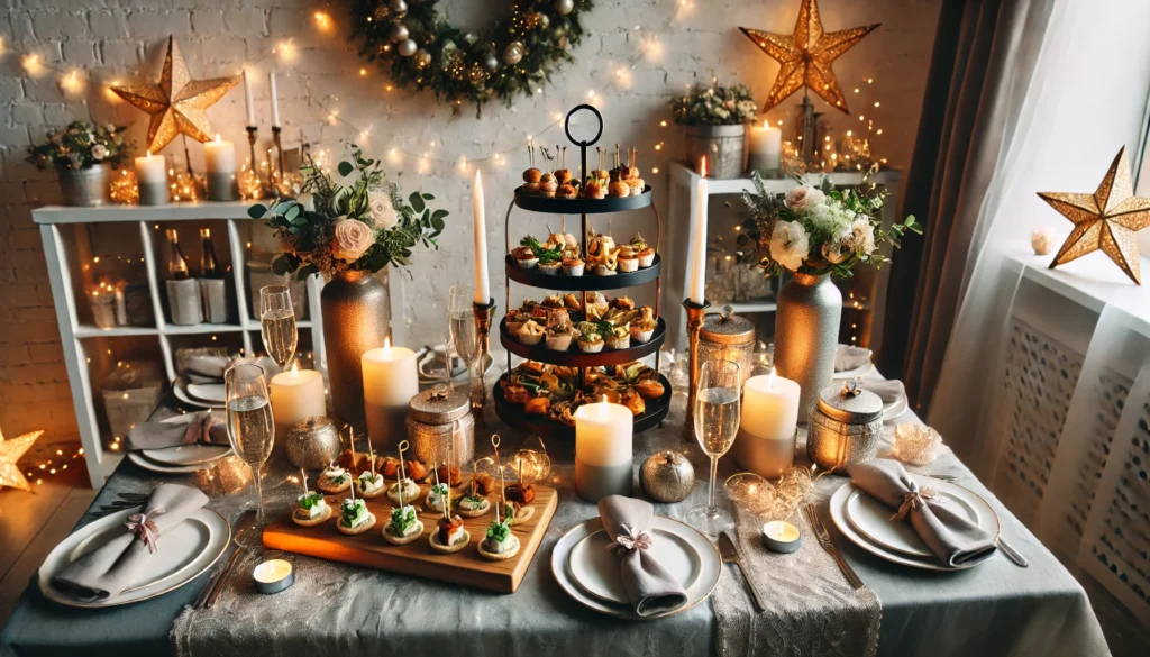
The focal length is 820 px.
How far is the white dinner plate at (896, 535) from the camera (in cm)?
129.9
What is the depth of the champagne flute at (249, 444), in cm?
123.0
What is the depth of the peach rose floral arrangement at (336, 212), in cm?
157.7
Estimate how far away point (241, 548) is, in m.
1.19
